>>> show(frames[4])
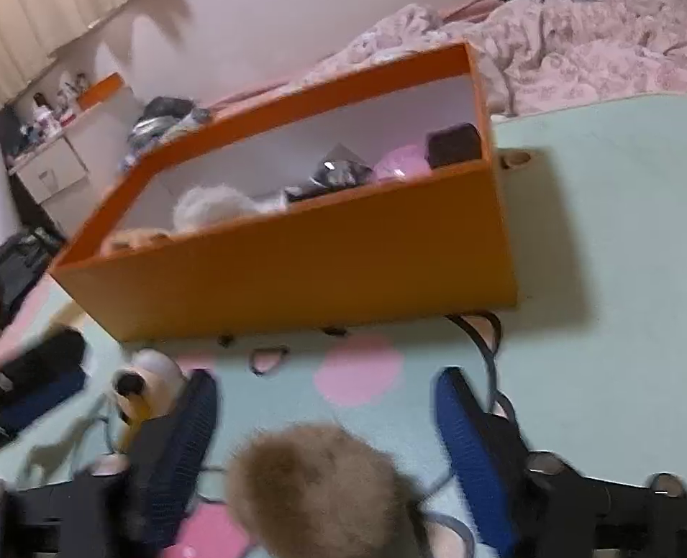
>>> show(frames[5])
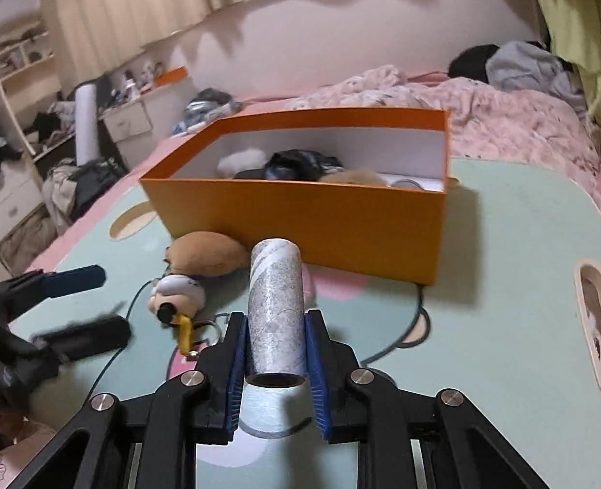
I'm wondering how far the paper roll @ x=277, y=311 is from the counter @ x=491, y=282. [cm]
Between the counter @ x=491, y=282 and the paper roll @ x=277, y=311, the distance is 14.2 centimeters.
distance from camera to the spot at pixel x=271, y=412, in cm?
The distance between the lens and the spot at pixel x=271, y=412 is 13.4 centimeters.
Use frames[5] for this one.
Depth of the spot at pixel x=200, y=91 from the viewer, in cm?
The distance from the camera to the spot at pixel x=200, y=91 comes out to 153.7 centimeters.
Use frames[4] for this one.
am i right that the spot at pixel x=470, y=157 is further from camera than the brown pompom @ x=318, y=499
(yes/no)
yes
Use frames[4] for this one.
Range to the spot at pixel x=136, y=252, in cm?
The range from the camera to the spot at pixel x=136, y=252 is 18.7 centimeters.
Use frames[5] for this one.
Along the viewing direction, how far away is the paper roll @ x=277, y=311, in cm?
The depth at the paper roll @ x=277, y=311 is 11.2 centimeters.
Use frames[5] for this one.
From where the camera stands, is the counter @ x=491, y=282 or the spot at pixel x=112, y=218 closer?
Weighing the counter @ x=491, y=282 against the spot at pixel x=112, y=218 for camera distance, the nearer is the counter @ x=491, y=282.
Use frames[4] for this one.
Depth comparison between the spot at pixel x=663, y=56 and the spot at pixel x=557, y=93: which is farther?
Out of the spot at pixel x=663, y=56 and the spot at pixel x=557, y=93, the one further from the camera is the spot at pixel x=557, y=93.
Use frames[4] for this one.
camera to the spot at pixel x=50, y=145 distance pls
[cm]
From the lens, the spot at pixel x=50, y=145 is about 125.6 centimeters away.
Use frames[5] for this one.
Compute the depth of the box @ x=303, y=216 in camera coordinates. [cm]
The depth of the box @ x=303, y=216 is 18.0 centimeters.
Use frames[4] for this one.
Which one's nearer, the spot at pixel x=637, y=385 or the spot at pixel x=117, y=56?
Comparing the spot at pixel x=637, y=385 with the spot at pixel x=117, y=56, the nearer to the camera is the spot at pixel x=637, y=385.
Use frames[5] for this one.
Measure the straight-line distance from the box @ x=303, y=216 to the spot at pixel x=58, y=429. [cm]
The vector from the box @ x=303, y=216 to the spot at pixel x=58, y=429 has a length of 23.0 centimeters.
